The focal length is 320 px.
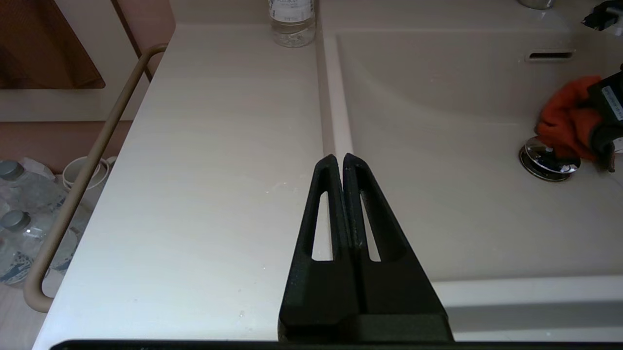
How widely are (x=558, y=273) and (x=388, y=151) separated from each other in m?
0.212

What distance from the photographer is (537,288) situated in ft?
0.631

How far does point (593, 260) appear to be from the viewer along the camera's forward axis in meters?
0.317

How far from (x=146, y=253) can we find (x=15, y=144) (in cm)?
83.9

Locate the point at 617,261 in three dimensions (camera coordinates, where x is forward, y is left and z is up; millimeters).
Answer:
(317, -313, -82)

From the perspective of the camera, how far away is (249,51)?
17.99 inches

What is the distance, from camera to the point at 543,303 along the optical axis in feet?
0.621

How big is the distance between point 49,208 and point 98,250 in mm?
489

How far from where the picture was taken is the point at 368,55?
1.313ft

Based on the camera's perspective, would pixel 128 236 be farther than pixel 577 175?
No

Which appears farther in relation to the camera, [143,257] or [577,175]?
[577,175]

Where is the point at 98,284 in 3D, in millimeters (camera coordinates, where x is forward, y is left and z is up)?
(248, 169, -82)

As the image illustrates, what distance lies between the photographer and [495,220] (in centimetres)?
34.4

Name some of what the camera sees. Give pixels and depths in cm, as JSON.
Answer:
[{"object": "plug", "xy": [547, 163], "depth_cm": 38.6}, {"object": "rail", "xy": [83, 175], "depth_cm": 32.2}, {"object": "counter", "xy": [209, 170], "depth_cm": 31.9}, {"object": "towel", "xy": [564, 122], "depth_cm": 38.4}]

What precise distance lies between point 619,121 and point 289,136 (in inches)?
13.83

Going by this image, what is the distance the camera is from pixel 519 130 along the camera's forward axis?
43.9cm

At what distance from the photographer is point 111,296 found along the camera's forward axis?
24.2 centimetres

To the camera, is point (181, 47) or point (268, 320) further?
point (181, 47)
